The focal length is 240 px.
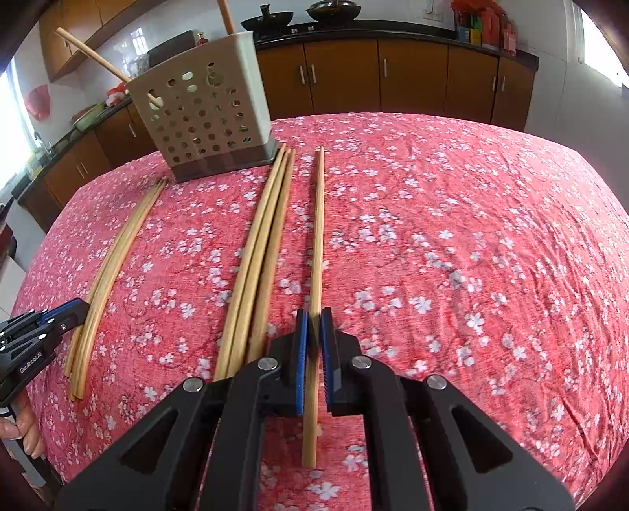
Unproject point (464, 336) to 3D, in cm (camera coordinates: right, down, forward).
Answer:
(8.3, 4.4, 10.9)

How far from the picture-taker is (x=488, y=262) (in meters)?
0.135

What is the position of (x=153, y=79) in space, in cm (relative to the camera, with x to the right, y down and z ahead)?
(-14.9, -16.4, 14.2)

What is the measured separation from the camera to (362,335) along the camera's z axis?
121 mm

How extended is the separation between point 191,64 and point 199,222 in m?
0.147

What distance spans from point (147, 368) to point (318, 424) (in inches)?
4.43

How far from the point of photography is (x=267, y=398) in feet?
0.218

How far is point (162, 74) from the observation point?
141 millimetres

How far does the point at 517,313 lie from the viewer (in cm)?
10.9

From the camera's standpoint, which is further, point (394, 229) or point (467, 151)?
point (467, 151)

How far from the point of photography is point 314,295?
13.4 cm

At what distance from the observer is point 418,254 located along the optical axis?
5.80 inches

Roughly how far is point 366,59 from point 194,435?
1394 millimetres

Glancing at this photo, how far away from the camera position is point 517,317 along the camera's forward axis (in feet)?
0.352

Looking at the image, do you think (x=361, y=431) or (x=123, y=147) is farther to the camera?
(x=123, y=147)

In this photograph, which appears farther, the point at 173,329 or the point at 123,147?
the point at 123,147

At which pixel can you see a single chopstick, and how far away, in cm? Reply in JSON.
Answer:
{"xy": [317, 236], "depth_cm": 16.2}

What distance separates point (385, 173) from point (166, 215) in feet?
0.712
